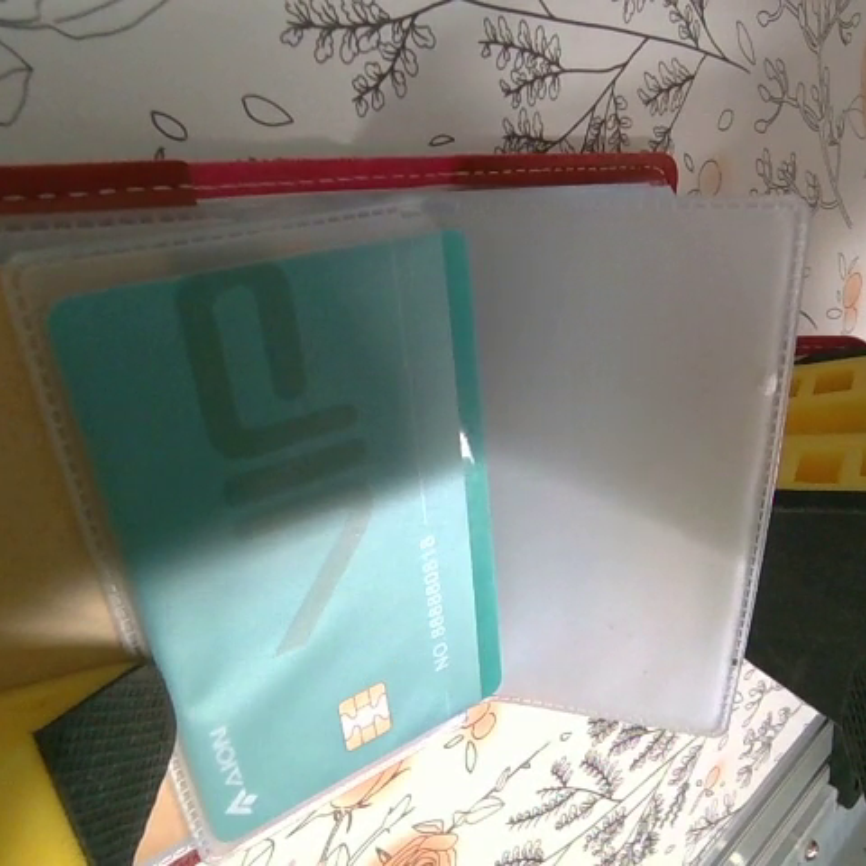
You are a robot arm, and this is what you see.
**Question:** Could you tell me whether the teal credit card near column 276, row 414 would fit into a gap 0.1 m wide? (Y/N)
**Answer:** Y

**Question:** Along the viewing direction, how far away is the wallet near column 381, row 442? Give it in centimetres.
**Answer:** roughly 9.5 cm

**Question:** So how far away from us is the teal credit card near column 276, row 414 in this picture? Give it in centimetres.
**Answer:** roughly 8.5 cm

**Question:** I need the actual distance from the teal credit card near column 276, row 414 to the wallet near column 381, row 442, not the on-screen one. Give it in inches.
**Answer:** roughly 0.6 in

